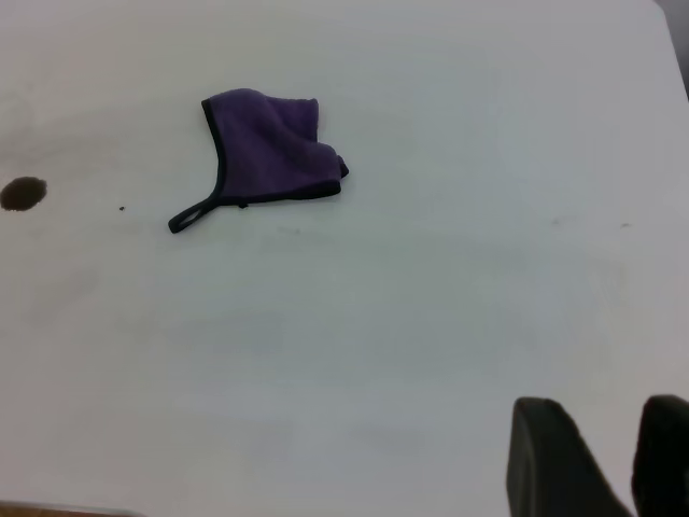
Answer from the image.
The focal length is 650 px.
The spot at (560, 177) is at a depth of 0.589 metres.
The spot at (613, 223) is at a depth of 0.564 metres.
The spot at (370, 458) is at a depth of 0.457 metres.
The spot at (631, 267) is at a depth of 0.542 metres.
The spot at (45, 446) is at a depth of 0.458 metres.
